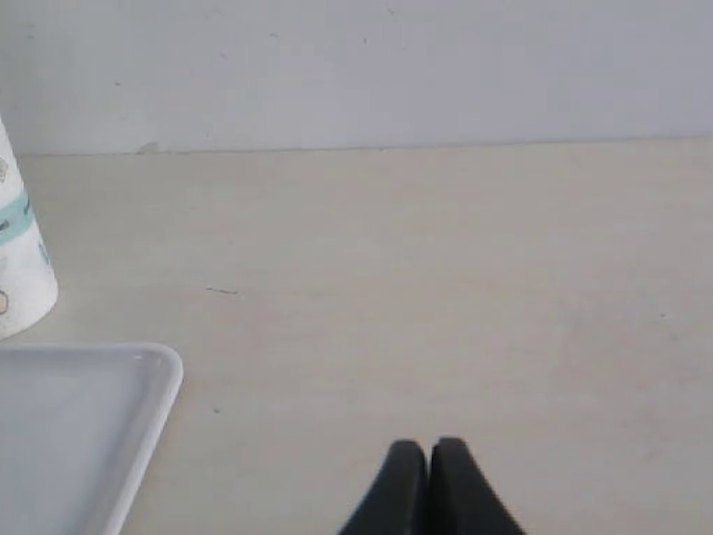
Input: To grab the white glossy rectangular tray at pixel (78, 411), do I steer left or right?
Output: To bring the tool in line with the white glossy rectangular tray at pixel (78, 411), nudge it left.
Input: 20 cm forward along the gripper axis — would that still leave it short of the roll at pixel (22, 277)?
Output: Yep.
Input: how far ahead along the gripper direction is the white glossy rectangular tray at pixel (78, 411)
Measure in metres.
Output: The fingertips would come level with the white glossy rectangular tray at pixel (78, 411) after a forward move of 0.220 m.
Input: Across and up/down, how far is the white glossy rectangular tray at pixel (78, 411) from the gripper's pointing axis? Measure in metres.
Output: The in-plane displacement from the gripper axis to the white glossy rectangular tray at pixel (78, 411) amounts to 0.182 m to the left and 0.106 m down.
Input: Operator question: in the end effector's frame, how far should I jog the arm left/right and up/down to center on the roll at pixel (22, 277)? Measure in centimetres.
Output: To line the gripper up with the roll at pixel (22, 277) in its own frame, it should move 24.2 cm to the left and 5.7 cm down.
